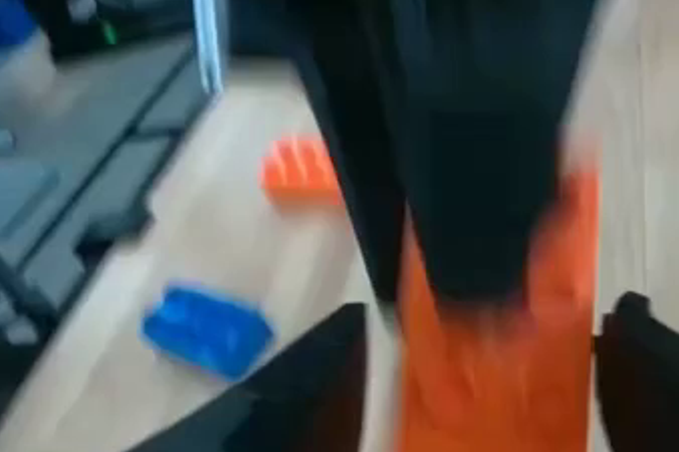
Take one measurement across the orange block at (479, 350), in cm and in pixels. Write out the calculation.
Actual size ≈ 2.9 cm
Edges: (404, 347), (589, 356)
Size in the image = √((589 - 404)² + (356 - 347)²) = 185 px
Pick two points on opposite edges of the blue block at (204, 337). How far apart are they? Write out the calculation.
Actual size ≈ 3.3 cm
Edges: (194, 365), (220, 298)
Size in the image = √((220 - 194)² + (365 - 298)²) = 72 px
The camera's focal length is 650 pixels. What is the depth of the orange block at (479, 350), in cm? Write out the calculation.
Depth = focal length × actual size / size in the image = 650 × 2.9 / 185 = 10.2 cm
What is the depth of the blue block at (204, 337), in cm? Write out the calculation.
Depth = focal length × actual size / size in the image = 650 × 3.3 / 72 = 29.8 cm
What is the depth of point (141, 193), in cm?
44.5
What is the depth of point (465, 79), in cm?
9.4
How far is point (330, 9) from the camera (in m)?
0.136
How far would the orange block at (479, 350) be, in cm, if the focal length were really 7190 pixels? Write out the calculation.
Depth = focal length × actual size / size in the image = 7190 × 2.9 / 185 = 112.7 cm
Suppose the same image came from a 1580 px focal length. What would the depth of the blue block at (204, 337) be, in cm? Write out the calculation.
Depth = focal length × actual size / size in the image = 1580 × 3.3 / 72 = 72.4 cm
